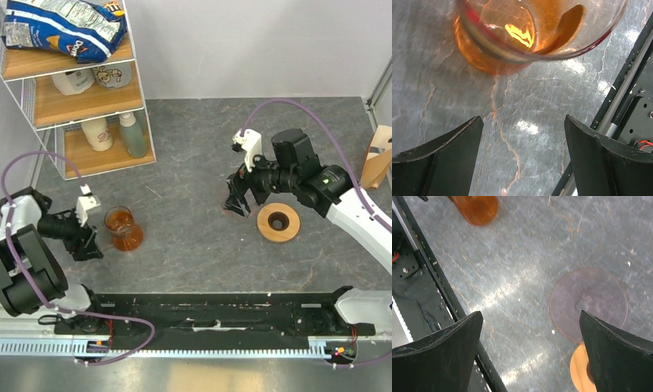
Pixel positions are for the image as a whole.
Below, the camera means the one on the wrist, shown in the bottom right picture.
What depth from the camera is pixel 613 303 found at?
1.104 ft

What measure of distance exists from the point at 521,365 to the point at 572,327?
133mm

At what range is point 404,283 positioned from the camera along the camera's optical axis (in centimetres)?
44.9

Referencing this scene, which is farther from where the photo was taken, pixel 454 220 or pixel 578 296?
pixel 454 220

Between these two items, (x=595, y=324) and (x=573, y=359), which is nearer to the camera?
(x=595, y=324)

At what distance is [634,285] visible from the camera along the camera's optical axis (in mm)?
330

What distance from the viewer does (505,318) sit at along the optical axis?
0.386m

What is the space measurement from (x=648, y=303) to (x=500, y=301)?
11.76 inches

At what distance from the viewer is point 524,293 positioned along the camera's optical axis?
38.0 cm

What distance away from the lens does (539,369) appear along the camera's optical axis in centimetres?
36.0

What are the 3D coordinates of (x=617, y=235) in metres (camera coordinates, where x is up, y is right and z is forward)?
(0.118, 0.194, 0.344)

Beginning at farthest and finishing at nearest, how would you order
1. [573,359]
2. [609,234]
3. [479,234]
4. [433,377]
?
[479,234] → [609,234] → [573,359] → [433,377]

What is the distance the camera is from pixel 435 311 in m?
0.427

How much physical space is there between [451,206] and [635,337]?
48.7 cm

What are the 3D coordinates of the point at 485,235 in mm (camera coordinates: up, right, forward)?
(136, -86, 414)

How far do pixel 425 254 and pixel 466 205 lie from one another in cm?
18.3

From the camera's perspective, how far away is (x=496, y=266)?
0.401 meters
